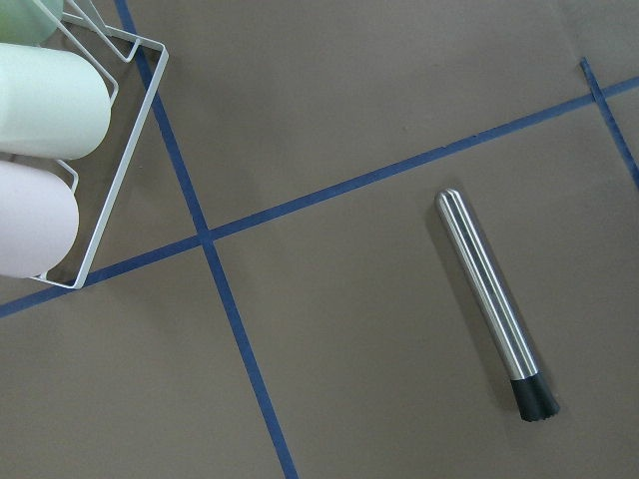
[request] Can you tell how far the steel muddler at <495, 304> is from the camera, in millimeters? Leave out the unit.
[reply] 406
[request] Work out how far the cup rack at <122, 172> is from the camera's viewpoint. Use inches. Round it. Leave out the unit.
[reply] 16
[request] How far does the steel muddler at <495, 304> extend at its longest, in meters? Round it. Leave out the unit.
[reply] 0.21
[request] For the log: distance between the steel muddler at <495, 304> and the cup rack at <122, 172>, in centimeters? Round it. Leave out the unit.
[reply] 35
